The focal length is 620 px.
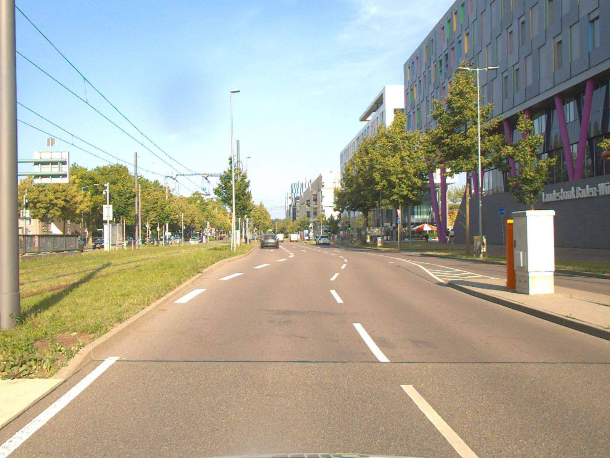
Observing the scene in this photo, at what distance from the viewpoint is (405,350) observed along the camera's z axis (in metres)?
7.97

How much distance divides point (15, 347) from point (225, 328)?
129 inches

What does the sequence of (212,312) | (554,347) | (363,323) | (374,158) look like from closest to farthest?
(554,347), (363,323), (212,312), (374,158)

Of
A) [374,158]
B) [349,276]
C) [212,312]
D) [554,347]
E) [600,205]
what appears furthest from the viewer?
[374,158]

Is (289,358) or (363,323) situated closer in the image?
(289,358)

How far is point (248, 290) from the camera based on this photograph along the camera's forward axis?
51.5 feet

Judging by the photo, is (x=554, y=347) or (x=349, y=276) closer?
(x=554, y=347)

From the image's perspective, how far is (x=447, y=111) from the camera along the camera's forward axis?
40140 mm

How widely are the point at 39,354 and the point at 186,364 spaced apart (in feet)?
5.38

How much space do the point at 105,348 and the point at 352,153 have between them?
73.2 metres

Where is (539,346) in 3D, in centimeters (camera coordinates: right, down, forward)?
(313, 150, 833)

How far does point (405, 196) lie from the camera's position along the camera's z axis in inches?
2347

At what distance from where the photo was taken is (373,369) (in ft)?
22.5

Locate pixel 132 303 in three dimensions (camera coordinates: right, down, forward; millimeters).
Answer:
(-3221, 1325, 11432)

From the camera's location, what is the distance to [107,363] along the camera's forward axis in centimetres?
686

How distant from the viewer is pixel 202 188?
200 ft

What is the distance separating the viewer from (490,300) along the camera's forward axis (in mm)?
13876

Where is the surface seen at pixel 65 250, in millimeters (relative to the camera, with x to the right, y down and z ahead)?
(-14661, 1229, 37341)

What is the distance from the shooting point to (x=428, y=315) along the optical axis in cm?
1129

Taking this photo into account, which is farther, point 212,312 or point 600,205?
point 600,205

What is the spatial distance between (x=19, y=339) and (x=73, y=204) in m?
75.8

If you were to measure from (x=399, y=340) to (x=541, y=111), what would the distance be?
52458 millimetres

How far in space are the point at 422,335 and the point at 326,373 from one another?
2.76m
